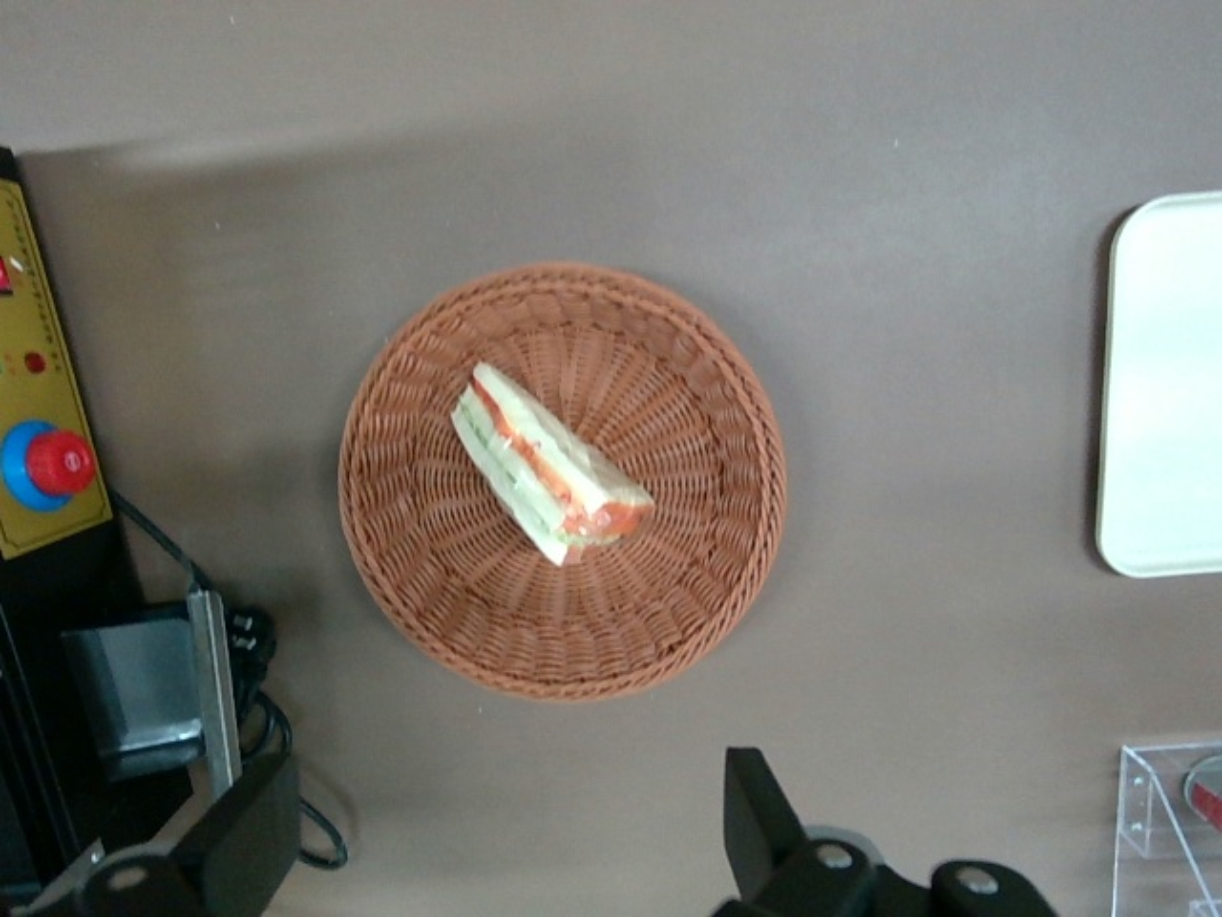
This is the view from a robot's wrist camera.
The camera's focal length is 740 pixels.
(1) Would the round reddish-brown wicker basket @ x=421, y=574 go between two walls 40 cm apart?
Solution: yes
(2) What's the camera's distance to the cream tray @ x=1165, y=381? No need to be exact.
Solution: 50 cm
